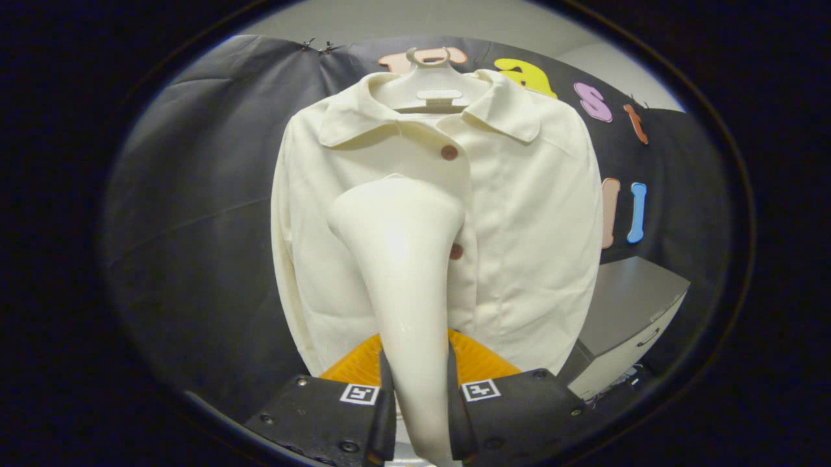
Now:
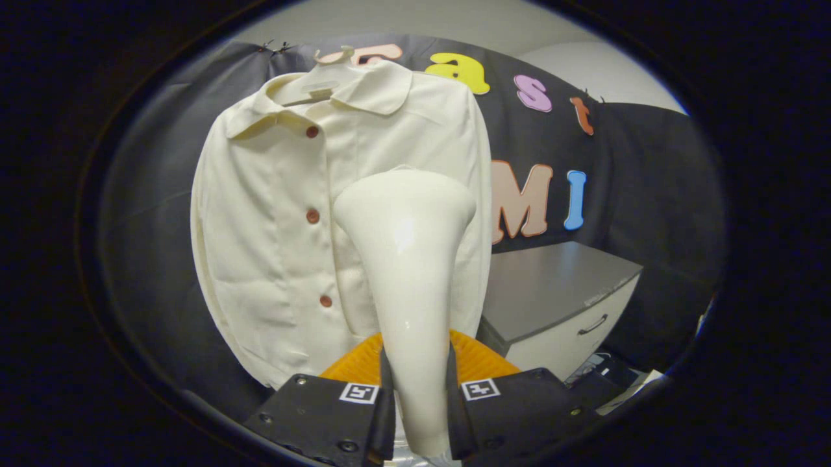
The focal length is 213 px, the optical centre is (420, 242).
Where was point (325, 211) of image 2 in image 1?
[472, 246]
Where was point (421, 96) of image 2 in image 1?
[549, 121]
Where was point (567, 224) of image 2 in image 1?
[630, 238]
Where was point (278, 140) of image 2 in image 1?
[402, 156]
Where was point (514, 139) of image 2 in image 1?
hidden
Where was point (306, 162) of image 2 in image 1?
[447, 189]
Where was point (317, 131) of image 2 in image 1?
[455, 152]
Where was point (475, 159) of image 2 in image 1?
[597, 193]
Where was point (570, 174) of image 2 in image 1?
[633, 186]
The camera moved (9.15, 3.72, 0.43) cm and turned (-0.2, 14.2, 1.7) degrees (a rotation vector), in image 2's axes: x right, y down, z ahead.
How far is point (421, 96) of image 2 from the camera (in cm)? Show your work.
Match in image 1: (549, 121)
Lens distortion: too large to triangulate
Depth: about 18.9 cm
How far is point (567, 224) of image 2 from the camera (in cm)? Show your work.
Match in image 1: (630, 238)
Lens distortion: too large to triangulate
Depth: about 75.3 cm
